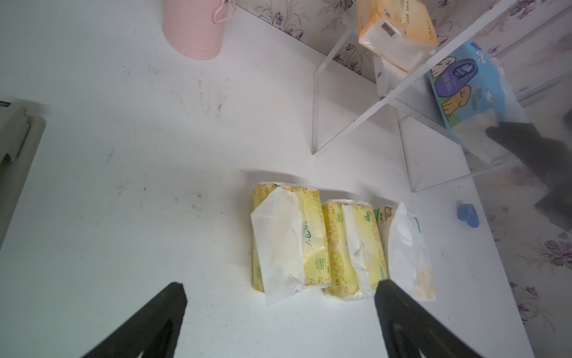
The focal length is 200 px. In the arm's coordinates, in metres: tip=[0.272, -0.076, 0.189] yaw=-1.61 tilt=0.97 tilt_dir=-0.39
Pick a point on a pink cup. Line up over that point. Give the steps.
Pink cup: at (193, 19)
Going straight down, the gripper lands at: (215, 279)
Error right in the picture ≈ -0.082 m
Error up in the picture ≈ 0.310 m
Picture right, in the arm's axes = (cos(yaw), sin(yaw)) = (cos(-1.61), sin(-1.61)) = (-0.039, -0.999)
Picture up, in the arm's axes = (-sin(yaw), cos(yaw)) = (0.999, -0.039)
Move = error right * picture right + error up * picture up = -0.082 * (-0.039, -0.999) + 0.310 * (0.999, -0.039) = (0.313, 0.070) m
New position = tip + move = (0.272, -0.076) + (0.313, 0.070) = (0.585, -0.006) m
Length of the move = sqrt(0.313^2 + 0.070^2) = 0.321 m
Lined up before the move (within 0.02 m)? 0.321 >= 0.02, so no
